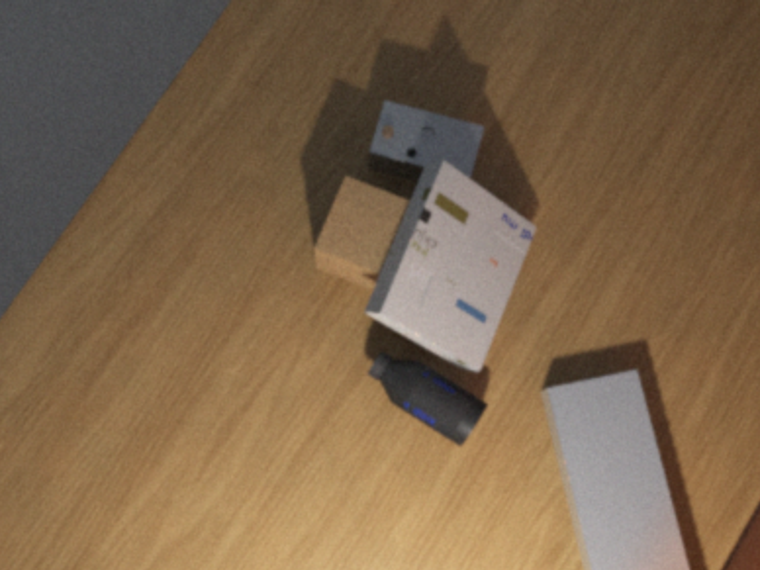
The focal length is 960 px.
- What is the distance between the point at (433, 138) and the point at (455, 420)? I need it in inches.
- 12 inches
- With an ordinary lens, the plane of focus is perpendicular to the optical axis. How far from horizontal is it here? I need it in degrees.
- 14°
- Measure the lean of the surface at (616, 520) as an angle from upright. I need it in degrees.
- 90°
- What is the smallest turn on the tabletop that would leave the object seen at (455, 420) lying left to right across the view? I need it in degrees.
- 32°
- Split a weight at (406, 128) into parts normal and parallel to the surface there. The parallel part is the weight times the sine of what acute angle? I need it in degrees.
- 0°
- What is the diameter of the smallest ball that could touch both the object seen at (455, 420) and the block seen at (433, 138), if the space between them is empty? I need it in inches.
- 8 inches
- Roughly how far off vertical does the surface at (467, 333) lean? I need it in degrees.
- 55°
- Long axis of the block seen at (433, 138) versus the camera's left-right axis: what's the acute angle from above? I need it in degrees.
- 15°
